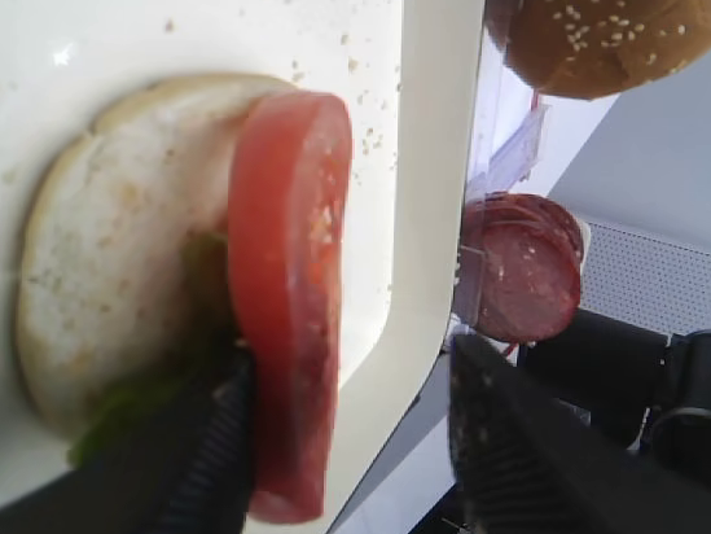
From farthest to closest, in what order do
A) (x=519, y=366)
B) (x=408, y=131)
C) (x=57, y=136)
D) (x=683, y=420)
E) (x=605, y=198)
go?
(x=605, y=198) > (x=519, y=366) > (x=683, y=420) > (x=408, y=131) > (x=57, y=136)

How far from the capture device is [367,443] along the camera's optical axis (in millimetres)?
237

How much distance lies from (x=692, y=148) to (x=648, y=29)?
5.016 feet

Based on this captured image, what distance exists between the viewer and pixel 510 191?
39.9 centimetres

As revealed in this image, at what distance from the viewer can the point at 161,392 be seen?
12.3cm

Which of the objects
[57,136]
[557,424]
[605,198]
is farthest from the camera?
[605,198]

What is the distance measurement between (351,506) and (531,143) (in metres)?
0.29

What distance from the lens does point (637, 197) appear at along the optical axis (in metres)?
1.64

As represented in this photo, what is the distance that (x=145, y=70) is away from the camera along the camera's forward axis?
0.382ft

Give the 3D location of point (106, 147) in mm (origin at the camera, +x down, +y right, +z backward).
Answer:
(-20, -41, -105)

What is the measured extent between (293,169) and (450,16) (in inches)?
4.60

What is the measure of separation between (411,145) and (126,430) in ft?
0.48

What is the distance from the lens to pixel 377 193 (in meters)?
0.22

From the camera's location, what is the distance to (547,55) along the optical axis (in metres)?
0.21

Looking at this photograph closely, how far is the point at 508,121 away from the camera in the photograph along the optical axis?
0.35 metres

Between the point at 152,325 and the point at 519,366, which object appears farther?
the point at 519,366

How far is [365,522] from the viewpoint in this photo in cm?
48.8

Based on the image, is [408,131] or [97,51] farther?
[408,131]

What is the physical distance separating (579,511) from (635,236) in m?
1.75

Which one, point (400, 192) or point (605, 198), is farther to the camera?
point (605, 198)

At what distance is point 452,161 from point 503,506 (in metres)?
0.15

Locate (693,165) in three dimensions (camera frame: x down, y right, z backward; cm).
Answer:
(-24.7, 81.7, -153.8)

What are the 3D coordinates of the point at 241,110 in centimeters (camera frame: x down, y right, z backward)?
(-3.1, -2.3, -12.4)
